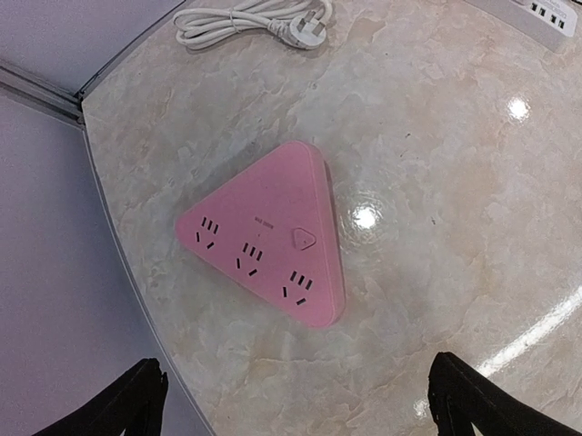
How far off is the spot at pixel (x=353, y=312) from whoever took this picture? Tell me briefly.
About 24.3 centimeters from the camera.
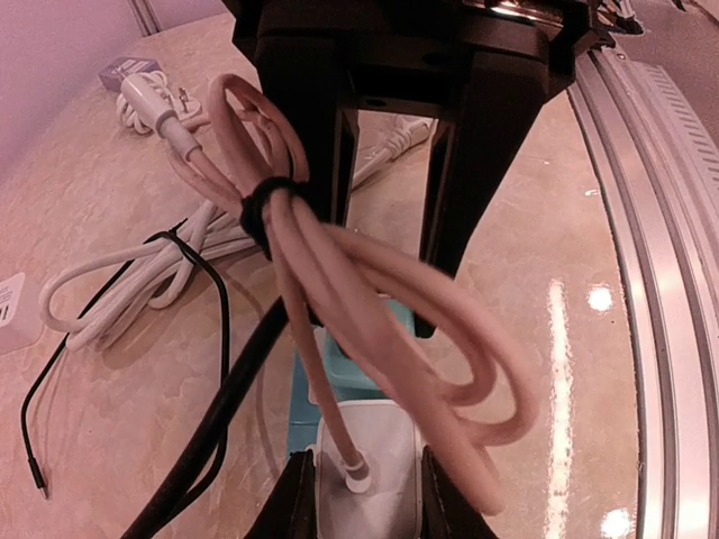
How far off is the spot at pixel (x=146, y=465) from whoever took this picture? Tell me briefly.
About 16.9 centimeters from the camera.
